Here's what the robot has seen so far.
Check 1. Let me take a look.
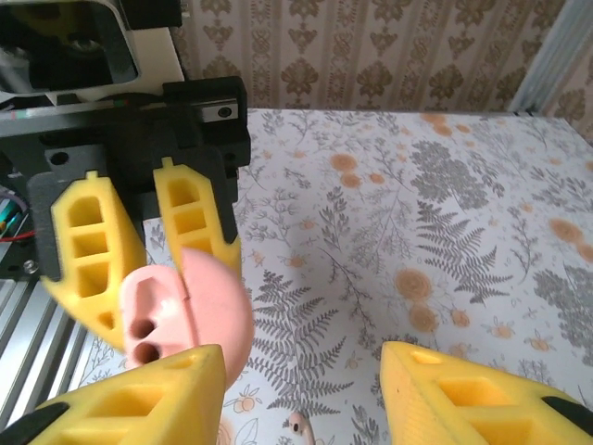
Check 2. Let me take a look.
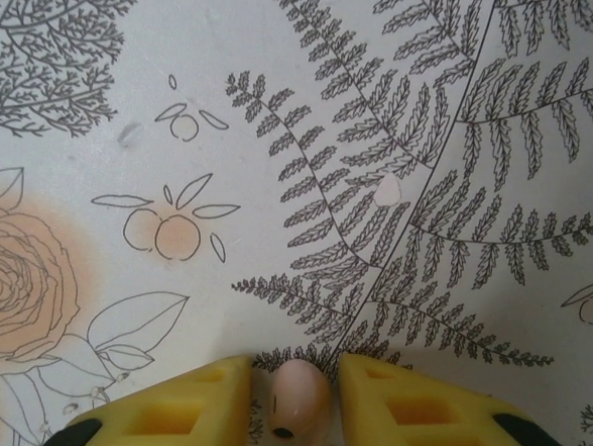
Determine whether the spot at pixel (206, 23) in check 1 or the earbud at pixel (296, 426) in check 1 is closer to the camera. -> The earbud at pixel (296, 426) in check 1.
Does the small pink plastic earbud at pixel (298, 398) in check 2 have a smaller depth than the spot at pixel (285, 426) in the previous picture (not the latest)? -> Yep.
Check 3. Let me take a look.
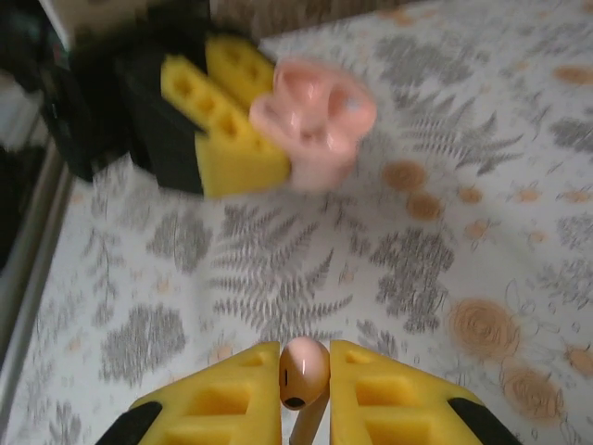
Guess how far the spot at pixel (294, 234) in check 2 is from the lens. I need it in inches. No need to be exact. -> 4 in.
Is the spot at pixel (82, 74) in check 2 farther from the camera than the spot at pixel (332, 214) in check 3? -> Nope.
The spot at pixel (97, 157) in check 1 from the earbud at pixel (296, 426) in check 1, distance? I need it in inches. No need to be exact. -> 10 in.
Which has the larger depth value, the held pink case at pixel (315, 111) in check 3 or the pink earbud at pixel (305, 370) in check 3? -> The held pink case.
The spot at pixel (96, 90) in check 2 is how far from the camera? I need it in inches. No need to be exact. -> 3 in.
